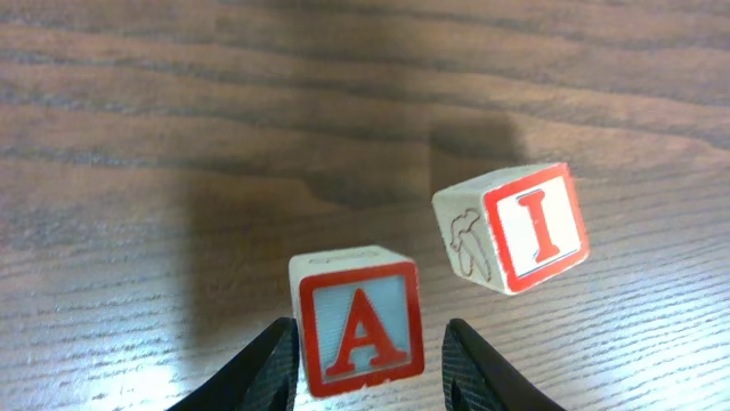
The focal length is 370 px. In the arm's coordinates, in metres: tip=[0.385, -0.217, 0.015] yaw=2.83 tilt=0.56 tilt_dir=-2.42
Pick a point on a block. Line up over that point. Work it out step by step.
Block: pixel (358, 325)
Where the gripper would land: (364, 337)
Gap right in the picture ≈ -0.004 m
Gap up in the picture ≈ 0.006 m
Picture right, in the arm's axes = (cos(yaw), sin(yaw)) = (cos(2.83), sin(2.83)) = (-0.952, 0.307)
Picture up, in the arm's axes = (-sin(yaw), cos(yaw)) = (-0.307, -0.952)
Move = gap right × picture right + gap up × picture up = -0.004 × (-0.952, 0.307) + 0.006 × (-0.307, -0.952) = (0.002, -0.007) m
Target = tip + move = (0.385, -0.217) + (0.002, -0.007) = (0.387, -0.224) m
Length of the move = √(0.002² + (-0.007)²) = 0.007 m
Already lined up (within 0.02 m)? 0.007 < 0.02, so yes
